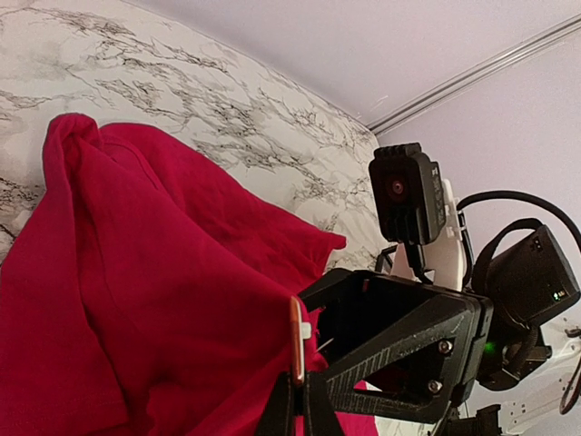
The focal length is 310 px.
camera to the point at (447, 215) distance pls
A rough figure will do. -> 16cm
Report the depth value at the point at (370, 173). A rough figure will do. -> 17cm
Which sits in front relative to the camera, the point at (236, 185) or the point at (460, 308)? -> the point at (460, 308)
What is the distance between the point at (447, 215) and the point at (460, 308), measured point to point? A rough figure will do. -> 6cm
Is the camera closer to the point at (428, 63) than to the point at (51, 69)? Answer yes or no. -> no
